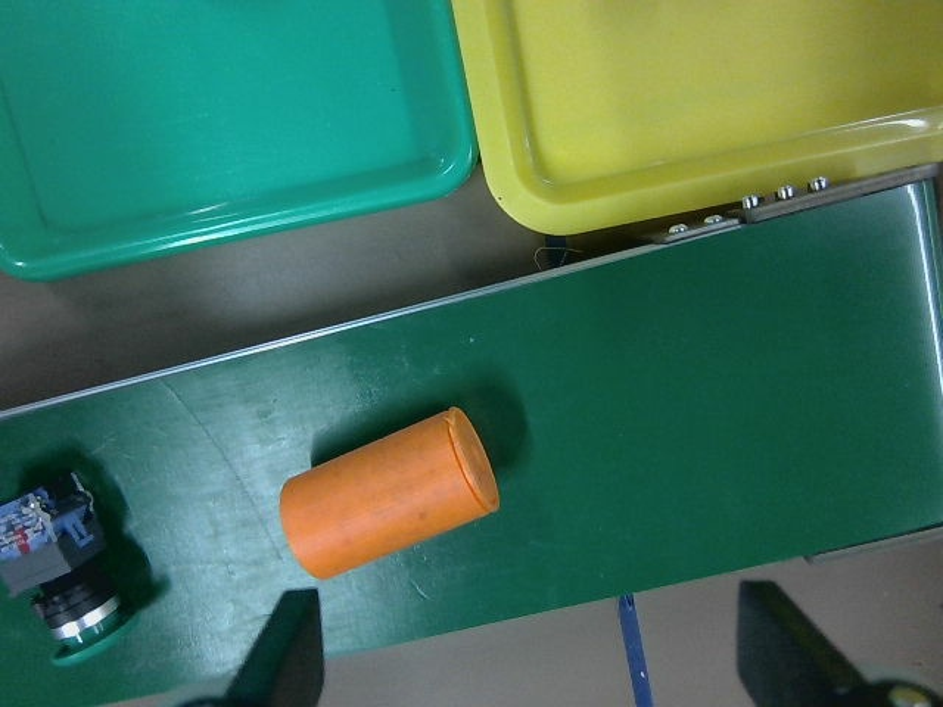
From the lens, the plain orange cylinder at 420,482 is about 0.27 meters away.
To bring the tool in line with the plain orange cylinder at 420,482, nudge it left.
